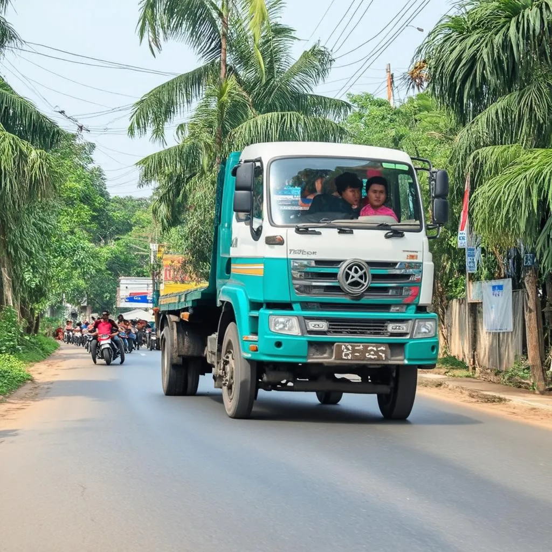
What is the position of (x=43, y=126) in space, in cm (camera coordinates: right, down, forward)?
(-481, -308, 1991)

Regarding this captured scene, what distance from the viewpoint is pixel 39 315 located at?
138ft

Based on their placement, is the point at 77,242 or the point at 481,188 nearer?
the point at 481,188

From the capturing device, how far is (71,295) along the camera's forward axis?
64250 mm

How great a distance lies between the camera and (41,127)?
19.9 m

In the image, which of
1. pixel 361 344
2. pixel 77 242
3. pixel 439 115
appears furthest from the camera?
pixel 77 242

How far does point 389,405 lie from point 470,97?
601cm

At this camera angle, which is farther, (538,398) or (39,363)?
(39,363)

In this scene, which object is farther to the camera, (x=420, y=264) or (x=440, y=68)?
(x=440, y=68)

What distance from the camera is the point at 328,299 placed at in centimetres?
1071

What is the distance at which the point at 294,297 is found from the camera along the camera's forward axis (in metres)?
10.7

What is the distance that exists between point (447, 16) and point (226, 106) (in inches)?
429

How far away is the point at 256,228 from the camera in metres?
11.1

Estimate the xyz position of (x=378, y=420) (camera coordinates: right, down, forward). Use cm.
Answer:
(128, 181, 1209)

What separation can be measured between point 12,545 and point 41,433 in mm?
5218

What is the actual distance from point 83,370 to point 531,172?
1545 centimetres

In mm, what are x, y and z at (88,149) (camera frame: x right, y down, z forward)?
(-9850, -6647, 50625)

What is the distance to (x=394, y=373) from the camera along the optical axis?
11734 millimetres

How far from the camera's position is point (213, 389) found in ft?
57.5

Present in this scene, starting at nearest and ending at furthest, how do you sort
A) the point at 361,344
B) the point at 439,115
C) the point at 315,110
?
the point at 361,344, the point at 439,115, the point at 315,110

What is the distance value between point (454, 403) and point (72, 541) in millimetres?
10192

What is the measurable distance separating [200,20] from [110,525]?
22.8 metres

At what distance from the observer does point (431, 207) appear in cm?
1155
